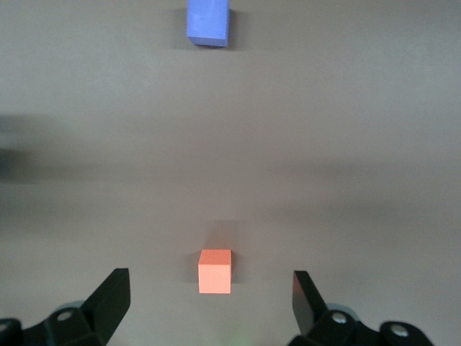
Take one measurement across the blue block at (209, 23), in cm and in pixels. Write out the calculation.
Physical size ~ 6.3 cm
Edges: (187, 23), (228, 23)
Apparent size = 228 - 187 = 41 px
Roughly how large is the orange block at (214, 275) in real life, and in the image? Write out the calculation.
Physical size ~ 8.2 cm
Edges: (214, 249), (214, 293)
Apparent size = 293 - 249 = 44 px
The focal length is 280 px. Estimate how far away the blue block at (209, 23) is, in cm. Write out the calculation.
Depth = focal length * physical size / apparent size = 280 * 6.3 / 41 = 43.0 cm
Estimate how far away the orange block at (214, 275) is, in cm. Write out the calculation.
Depth = focal length * physical size / apparent size = 280 * 8.2 / 44 = 52.2 cm
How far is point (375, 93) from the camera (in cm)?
49.7
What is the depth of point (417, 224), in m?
0.558
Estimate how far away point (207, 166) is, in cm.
53.6
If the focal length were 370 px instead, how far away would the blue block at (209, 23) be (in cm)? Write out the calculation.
Depth = focal length * physical size / apparent size = 370 * 6.3 / 41 = 56.9 cm
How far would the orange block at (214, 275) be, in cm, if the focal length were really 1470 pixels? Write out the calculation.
Depth = focal length * physical size / apparent size = 1470 * 8.2 / 44 = 274.0 cm
